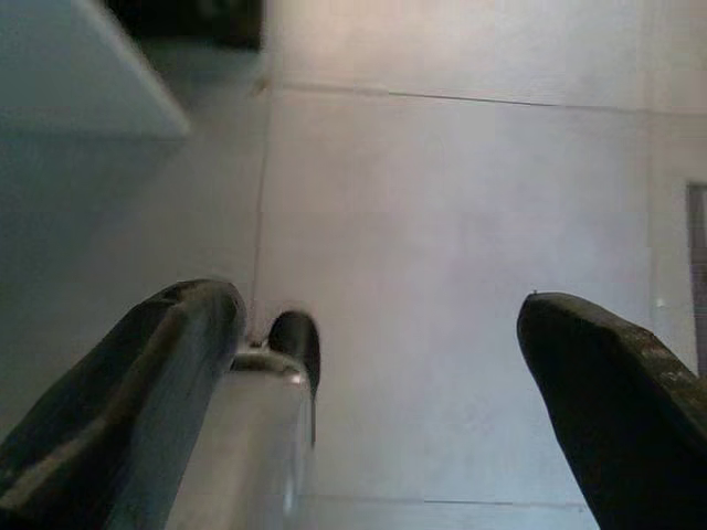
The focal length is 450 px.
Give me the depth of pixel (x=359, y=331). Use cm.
60 cm

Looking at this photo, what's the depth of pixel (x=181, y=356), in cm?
7 cm

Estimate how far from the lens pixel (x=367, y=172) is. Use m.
0.60 m

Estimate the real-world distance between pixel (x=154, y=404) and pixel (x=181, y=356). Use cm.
1 cm

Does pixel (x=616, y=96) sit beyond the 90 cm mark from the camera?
no

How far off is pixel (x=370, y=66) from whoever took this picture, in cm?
61 cm

